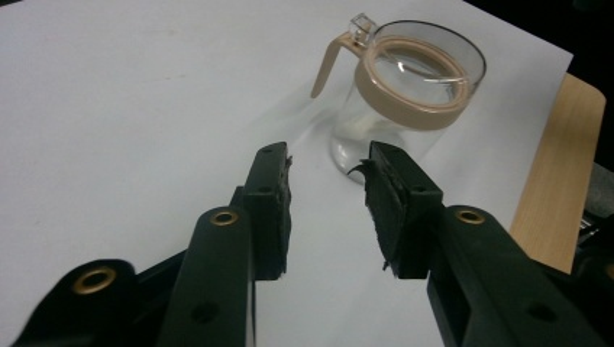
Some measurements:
<question>How far from the camera would you say the surface at <244, 233> is in m? Format: JSON</question>
<answer>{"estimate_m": 0.070}</answer>
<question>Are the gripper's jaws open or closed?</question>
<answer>Open</answer>
<question>Tell me: the jar at <409, 94> or the surface at <464, 224>, which is nearer the camera? Format: JSON</question>
<answer>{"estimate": "surface at <464, 224>"}</answer>
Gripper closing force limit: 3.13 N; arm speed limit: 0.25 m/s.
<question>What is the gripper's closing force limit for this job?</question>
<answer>3.13 N</answer>
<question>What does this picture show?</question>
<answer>A black two-jawed gripper reaches toward a clear container with a beige band and handle on a white surface.</answer>
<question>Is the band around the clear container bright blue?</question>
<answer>No, the band around the clear container is beige.</answer>
